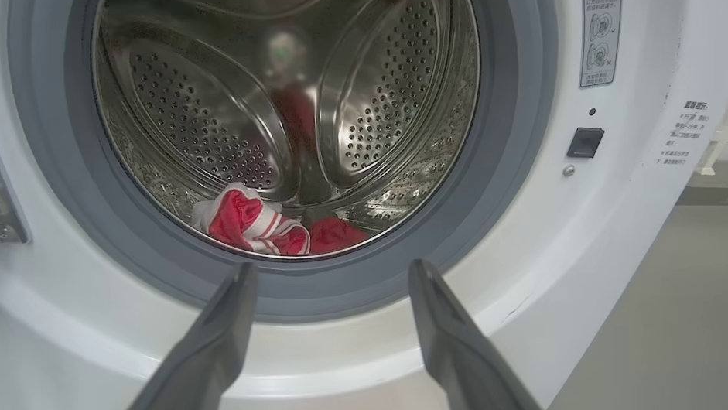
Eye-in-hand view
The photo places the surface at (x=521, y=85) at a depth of 25 cm.
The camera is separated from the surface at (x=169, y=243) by 29 cm.
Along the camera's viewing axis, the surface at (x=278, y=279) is 34 cm out.
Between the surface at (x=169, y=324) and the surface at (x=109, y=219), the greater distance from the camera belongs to the surface at (x=169, y=324).
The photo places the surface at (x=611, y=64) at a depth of 26 cm.
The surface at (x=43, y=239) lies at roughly 24 cm from the camera.
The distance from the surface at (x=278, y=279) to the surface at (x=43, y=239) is 18 cm.
